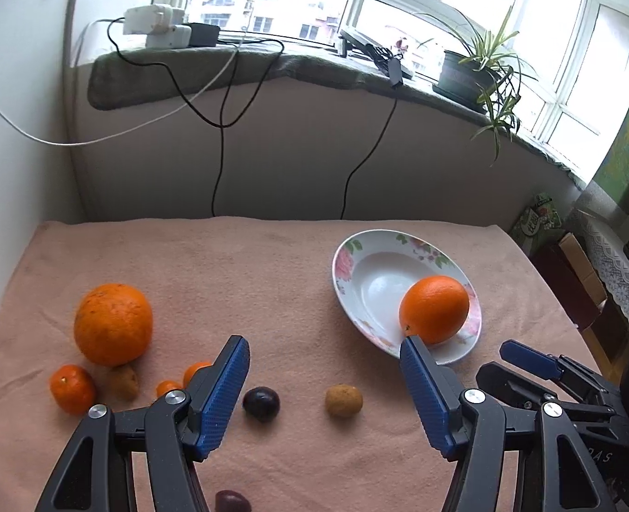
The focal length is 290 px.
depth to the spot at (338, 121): 42.7 cm
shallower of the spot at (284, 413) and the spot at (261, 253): the spot at (284, 413)
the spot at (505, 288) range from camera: 37.5 cm
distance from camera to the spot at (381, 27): 92.0 cm
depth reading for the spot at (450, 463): 17.6 cm
